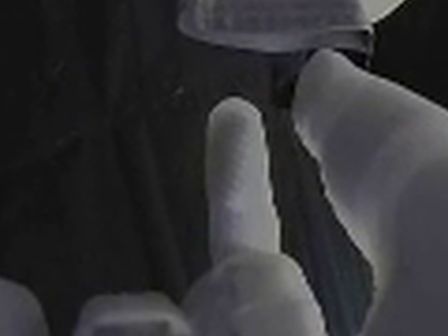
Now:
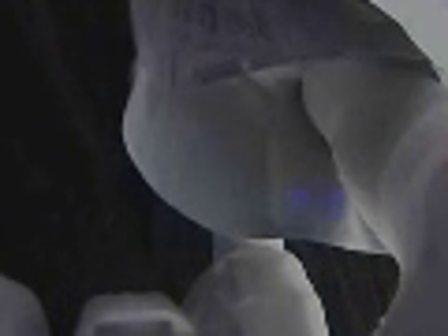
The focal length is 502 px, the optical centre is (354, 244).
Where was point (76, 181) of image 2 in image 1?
[26, 23]
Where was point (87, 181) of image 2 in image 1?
[37, 23]
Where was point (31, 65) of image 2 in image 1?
out of view
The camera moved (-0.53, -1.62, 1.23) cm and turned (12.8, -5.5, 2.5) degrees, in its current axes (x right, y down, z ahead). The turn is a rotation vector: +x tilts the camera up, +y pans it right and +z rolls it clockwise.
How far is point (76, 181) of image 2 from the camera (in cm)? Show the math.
Same point in image 1: (26, 23)
Lens distortion: too large to triangulate
Depth by eye ~ 74.9 cm
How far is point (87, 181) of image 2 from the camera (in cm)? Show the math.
Same point in image 1: (37, 23)
Lens distortion: too large to triangulate
Depth by eye ~ 77.5 cm
